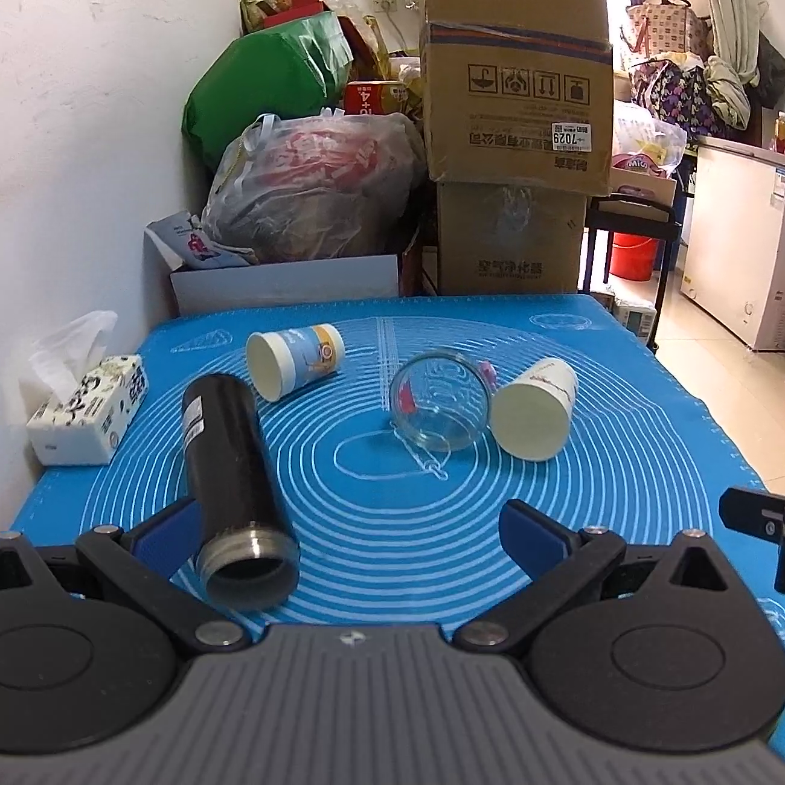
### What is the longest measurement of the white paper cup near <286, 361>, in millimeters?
100 mm

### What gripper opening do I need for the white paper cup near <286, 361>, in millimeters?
59 mm

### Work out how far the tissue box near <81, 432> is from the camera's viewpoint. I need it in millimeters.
360 mm

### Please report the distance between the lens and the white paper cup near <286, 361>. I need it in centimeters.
42 cm

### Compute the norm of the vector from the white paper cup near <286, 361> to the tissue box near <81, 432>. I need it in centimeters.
21 cm

